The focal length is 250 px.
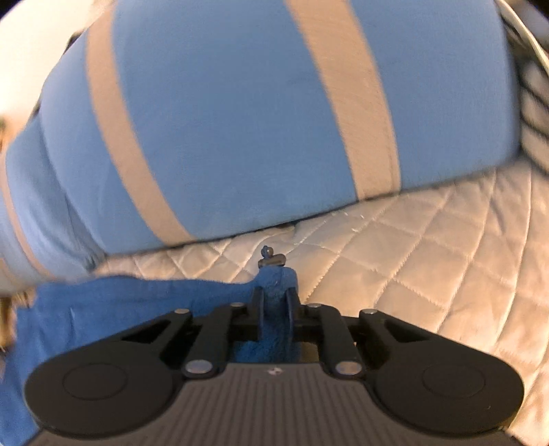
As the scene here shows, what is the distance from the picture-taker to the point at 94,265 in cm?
35.5

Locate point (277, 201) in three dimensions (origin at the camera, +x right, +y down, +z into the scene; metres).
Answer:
(0.004, -0.029, 0.233)

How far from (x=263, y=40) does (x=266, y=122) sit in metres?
0.07

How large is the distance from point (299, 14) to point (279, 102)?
0.08 m

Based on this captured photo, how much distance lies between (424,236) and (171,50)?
25.9 centimetres

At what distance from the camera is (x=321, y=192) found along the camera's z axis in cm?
22.1

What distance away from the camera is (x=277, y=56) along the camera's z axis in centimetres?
16.2

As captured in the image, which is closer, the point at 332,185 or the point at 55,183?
the point at 332,185

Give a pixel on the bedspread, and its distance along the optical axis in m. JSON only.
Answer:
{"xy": [429, 257], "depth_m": 0.153}

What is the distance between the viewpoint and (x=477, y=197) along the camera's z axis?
179mm

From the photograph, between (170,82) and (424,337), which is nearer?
(424,337)

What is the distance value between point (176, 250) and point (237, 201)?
10.9cm

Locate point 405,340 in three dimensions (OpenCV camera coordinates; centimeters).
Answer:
(4.4, 3.6, 7.2)

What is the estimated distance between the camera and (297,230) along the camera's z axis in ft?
0.75

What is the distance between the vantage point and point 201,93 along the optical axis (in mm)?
185

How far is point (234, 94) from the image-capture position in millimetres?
182

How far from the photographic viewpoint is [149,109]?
19.8 centimetres

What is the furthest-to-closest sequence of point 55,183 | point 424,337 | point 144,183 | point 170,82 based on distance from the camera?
point 55,183, point 144,183, point 170,82, point 424,337
